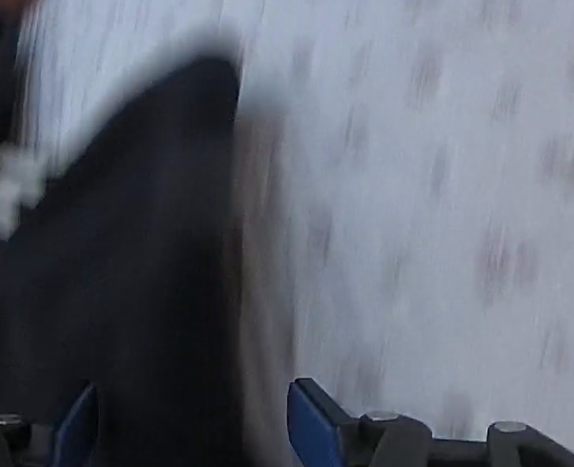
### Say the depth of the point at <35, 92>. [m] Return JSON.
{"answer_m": 0.358}

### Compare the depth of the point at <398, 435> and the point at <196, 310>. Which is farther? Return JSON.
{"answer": "point at <196, 310>"}

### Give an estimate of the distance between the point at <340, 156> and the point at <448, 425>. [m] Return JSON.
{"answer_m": 0.096}

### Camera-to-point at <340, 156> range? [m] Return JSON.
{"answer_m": 0.197}

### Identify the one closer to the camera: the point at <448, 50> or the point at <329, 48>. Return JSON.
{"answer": "point at <448, 50>"}

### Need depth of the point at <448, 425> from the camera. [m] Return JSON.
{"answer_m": 0.141}

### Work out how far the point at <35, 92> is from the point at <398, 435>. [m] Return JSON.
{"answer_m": 0.349}

